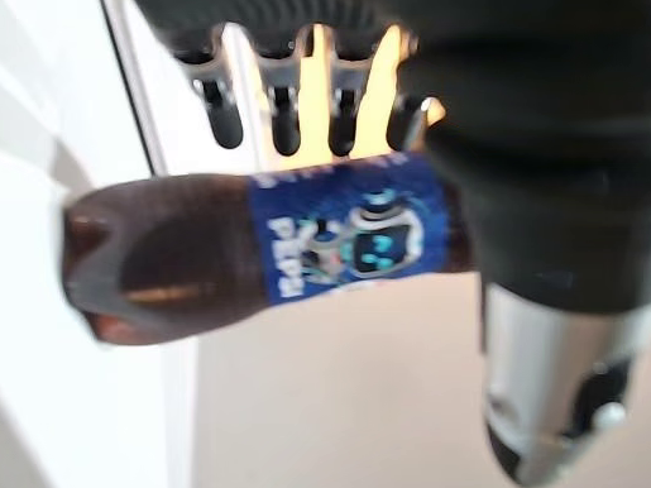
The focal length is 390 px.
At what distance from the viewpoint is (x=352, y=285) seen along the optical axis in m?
0.167

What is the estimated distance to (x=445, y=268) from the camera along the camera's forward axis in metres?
0.175

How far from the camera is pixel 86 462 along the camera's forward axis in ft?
0.415

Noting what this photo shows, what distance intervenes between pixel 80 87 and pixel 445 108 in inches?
8.30

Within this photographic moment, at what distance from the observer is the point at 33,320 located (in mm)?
115

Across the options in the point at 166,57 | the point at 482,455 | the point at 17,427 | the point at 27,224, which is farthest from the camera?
the point at 166,57

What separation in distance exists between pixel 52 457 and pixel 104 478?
0.036m

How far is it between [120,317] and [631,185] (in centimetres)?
14.8

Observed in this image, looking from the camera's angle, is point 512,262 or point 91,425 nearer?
point 512,262

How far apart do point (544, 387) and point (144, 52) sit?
33.9cm

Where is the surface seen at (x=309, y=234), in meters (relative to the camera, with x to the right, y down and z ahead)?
(-0.007, -0.003, 0.152)

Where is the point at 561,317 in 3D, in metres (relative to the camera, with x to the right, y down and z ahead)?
(0.037, 0.012, 0.061)

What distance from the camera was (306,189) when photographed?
0.157 m

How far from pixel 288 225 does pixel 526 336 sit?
0.328 feet

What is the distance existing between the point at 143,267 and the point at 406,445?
21.5 centimetres

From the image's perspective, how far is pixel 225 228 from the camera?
0.149m

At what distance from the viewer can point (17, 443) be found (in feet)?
0.323

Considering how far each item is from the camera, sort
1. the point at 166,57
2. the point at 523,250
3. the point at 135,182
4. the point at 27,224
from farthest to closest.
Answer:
the point at 166,57 → the point at 135,182 → the point at 27,224 → the point at 523,250

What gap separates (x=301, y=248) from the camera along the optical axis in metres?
0.152

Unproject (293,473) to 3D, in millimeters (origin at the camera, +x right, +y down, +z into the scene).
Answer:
(-21, 148, 249)

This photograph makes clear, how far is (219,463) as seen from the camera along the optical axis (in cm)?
25.4

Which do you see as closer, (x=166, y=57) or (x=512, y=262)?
(x=512, y=262)
